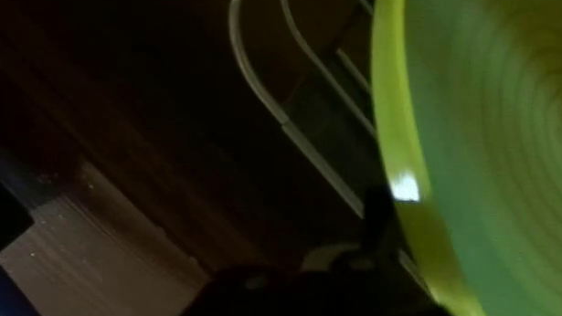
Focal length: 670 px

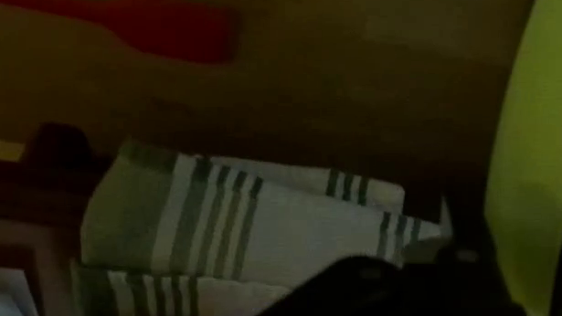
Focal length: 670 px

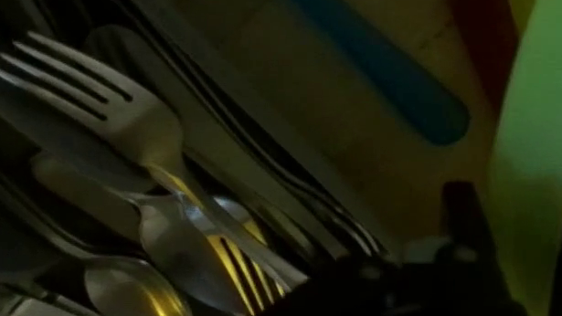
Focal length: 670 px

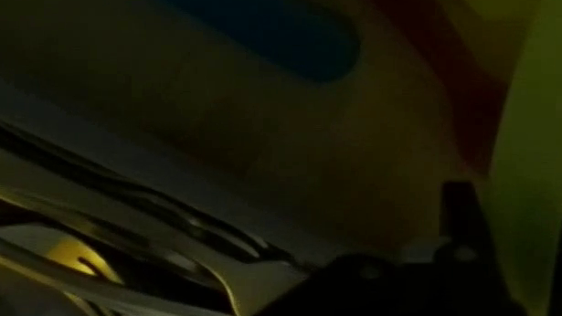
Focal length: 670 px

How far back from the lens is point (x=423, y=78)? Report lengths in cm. ~21.7 cm
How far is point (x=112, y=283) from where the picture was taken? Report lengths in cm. ~19.7 cm
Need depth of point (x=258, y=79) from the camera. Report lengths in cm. ~21.1 cm
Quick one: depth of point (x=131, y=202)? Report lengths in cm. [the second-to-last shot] ~28.2 cm
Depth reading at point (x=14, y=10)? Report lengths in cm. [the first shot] ~25.1 cm
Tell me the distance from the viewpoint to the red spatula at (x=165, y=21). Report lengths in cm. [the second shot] ~51.2 cm
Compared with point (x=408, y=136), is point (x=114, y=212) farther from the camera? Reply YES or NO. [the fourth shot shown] NO
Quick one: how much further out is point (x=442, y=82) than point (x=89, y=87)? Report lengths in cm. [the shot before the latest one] ~4.7 cm
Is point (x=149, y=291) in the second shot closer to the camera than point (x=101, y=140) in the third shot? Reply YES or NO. NO
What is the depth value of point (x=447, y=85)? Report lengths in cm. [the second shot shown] ~52.7 cm
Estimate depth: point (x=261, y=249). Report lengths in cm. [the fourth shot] ~19.9 cm
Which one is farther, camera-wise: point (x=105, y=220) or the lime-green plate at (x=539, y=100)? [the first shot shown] Point (x=105, y=220)
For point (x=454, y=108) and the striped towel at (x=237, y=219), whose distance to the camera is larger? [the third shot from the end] Point (x=454, y=108)
